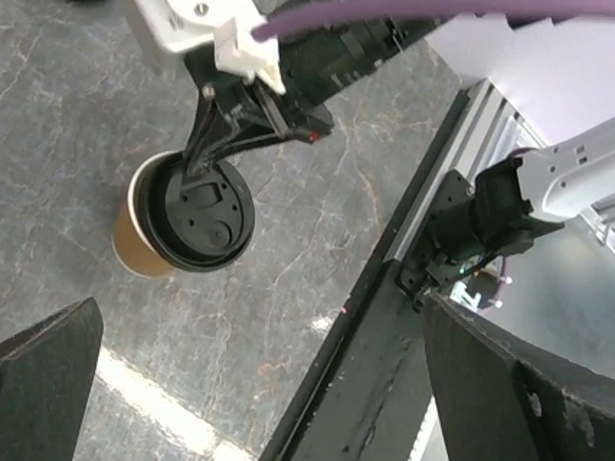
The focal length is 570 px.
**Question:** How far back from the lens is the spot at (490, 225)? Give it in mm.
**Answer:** The spot at (490, 225) appears at a camera distance of 589 millimetres.

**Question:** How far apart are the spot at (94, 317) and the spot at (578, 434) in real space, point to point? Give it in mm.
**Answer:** The distance of the spot at (94, 317) from the spot at (578, 434) is about 111 millimetres.

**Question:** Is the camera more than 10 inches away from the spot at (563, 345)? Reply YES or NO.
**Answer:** YES

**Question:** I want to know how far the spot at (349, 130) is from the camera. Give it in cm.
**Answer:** The spot at (349, 130) is at a depth of 66.2 centimetres.

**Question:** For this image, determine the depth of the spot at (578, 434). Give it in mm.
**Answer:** The depth of the spot at (578, 434) is 78 millimetres.

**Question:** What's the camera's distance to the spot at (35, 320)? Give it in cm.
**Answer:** The spot at (35, 320) sits 40.6 centimetres from the camera.

